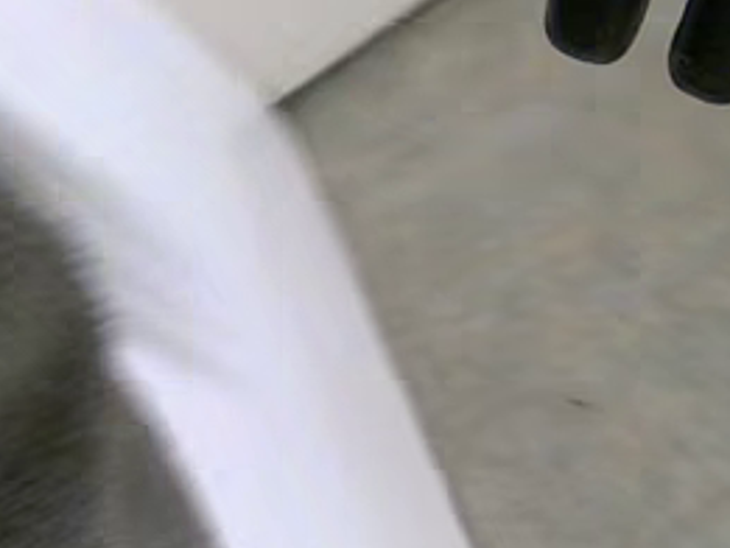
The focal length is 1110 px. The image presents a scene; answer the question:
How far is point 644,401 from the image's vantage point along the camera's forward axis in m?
0.69

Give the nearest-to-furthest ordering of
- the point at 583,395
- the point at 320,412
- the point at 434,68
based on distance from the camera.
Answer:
the point at 320,412, the point at 583,395, the point at 434,68

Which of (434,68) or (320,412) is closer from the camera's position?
(320,412)

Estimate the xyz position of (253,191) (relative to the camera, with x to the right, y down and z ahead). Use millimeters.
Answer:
(-73, -53, 710)

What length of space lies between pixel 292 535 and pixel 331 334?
0.24m

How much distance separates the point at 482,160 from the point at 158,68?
0.844ft

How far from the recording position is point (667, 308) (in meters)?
0.70

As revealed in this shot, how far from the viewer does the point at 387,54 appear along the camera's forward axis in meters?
0.90

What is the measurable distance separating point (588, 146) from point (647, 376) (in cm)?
17.6

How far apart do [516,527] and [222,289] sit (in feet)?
0.87

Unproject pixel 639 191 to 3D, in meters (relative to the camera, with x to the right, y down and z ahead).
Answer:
(0.179, -0.054, 0.748)

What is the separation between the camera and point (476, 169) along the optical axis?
816 mm

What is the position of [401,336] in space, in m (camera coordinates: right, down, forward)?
(0.024, 0.045, 0.783)

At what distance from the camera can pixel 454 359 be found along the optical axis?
759 millimetres

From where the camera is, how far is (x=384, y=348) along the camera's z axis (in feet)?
2.57

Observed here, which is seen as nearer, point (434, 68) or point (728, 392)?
point (728, 392)

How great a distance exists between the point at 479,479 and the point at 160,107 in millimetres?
309

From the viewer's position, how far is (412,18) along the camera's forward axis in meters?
0.90

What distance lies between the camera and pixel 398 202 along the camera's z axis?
835 mm

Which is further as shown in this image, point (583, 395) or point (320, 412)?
point (583, 395)

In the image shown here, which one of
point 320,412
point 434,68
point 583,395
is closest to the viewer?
point 320,412

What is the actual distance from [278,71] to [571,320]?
0.32m

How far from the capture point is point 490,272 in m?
0.78
